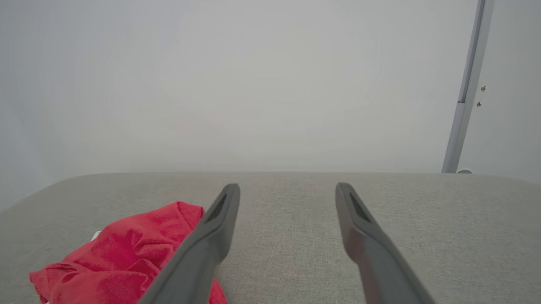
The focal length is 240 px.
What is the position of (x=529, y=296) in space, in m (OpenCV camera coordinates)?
(0.250, 0.140, 0.206)

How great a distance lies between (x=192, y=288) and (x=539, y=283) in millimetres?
342

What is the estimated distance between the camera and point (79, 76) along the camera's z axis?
67.6 cm

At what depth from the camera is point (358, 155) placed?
0.62 meters

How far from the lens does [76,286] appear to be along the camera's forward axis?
0.621ft

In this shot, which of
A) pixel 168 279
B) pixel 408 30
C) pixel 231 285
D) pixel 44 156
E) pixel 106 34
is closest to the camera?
pixel 168 279

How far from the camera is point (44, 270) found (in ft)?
0.76

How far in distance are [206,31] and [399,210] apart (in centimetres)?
54.4

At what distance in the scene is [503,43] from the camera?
0.51 m

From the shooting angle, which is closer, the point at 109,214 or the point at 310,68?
the point at 109,214

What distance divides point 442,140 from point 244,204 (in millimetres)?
515

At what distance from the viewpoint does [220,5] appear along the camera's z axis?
0.53 m

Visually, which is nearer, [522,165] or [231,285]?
[231,285]

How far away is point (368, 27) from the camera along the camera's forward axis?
19.60 inches

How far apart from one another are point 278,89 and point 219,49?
0.17 m

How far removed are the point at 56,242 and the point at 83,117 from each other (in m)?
0.50

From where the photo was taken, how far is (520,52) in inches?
19.96

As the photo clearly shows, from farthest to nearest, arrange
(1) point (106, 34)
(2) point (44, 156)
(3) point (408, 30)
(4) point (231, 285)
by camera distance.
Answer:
1. (2) point (44, 156)
2. (1) point (106, 34)
3. (3) point (408, 30)
4. (4) point (231, 285)

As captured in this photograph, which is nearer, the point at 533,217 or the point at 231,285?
the point at 231,285

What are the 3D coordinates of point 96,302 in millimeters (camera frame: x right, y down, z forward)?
(-135, 117, 186)

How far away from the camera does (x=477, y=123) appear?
1.941ft

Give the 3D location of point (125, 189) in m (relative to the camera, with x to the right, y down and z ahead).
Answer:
(-0.303, 0.077, 0.509)

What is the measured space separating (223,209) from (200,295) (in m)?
0.03
